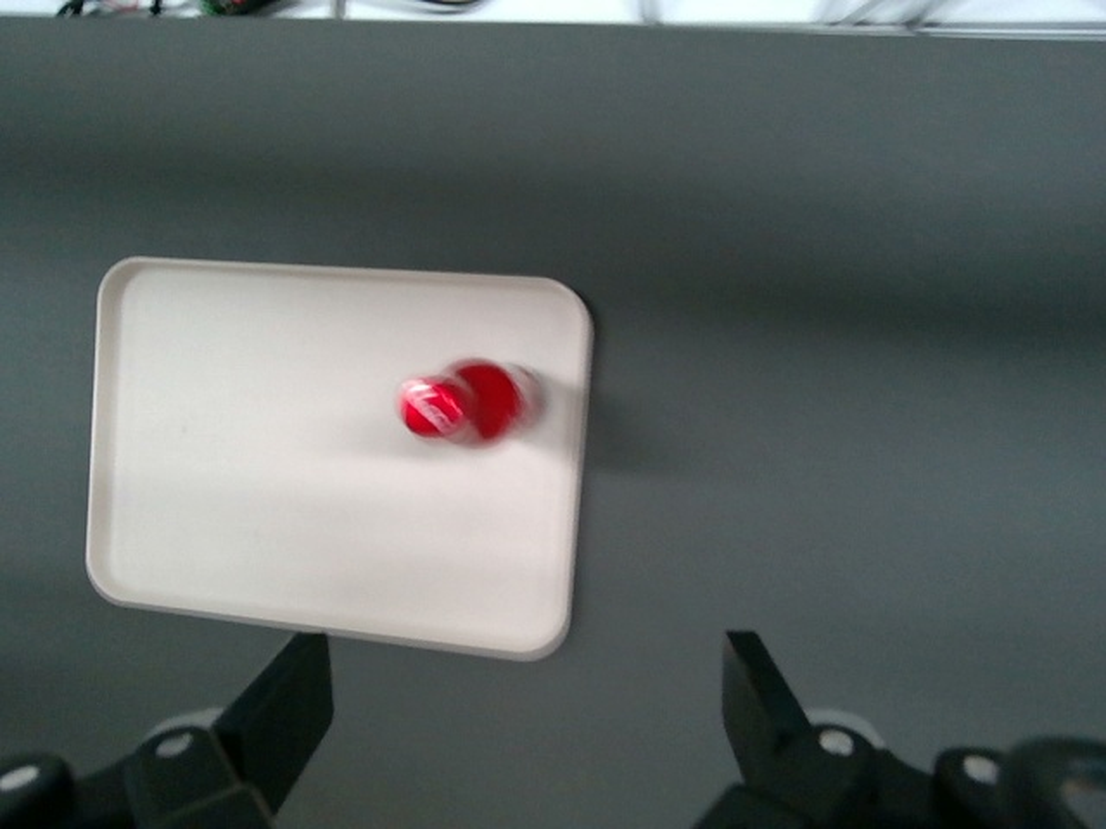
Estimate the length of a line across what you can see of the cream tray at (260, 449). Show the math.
True span ≈ 38.8 cm
Opposite edges: (91, 433), (581, 473)
Apparent span = √((581 − 91)² + (473 − 433)²) = 492 px
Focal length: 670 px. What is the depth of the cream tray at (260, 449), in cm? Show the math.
Depth = focal length × true span ÷ apparent span = 670 × 38.8 ÷ 492 = 52.8 cm
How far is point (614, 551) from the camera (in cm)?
47.6
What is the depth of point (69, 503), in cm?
52.5
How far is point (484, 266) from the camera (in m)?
0.481
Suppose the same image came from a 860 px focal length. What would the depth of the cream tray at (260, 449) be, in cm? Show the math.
Depth = focal length × true span ÷ apparent span = 860 × 38.8 ÷ 492 = 67.8 cm
